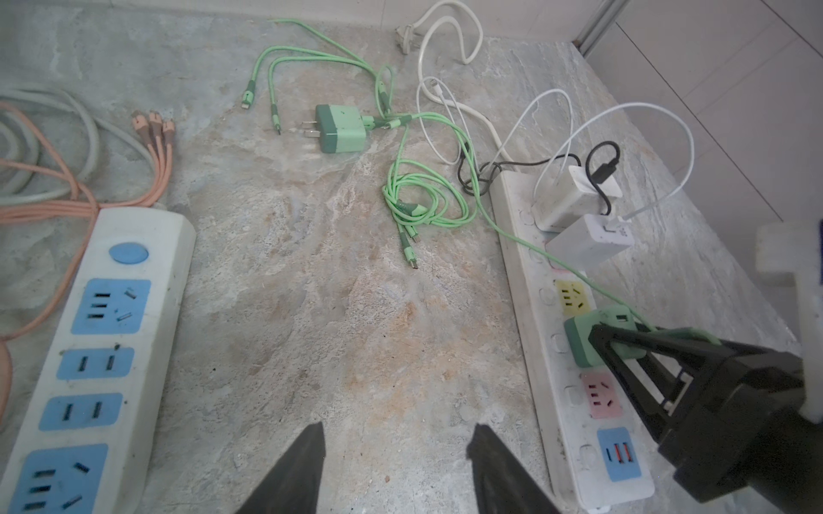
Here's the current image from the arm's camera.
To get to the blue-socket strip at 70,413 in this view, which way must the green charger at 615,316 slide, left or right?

left

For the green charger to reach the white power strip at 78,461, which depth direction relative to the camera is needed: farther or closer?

closer

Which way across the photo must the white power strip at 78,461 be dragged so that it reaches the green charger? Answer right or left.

right

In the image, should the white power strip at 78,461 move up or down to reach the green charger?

up

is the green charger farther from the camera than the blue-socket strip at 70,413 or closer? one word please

farther

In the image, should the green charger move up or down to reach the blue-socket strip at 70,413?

down

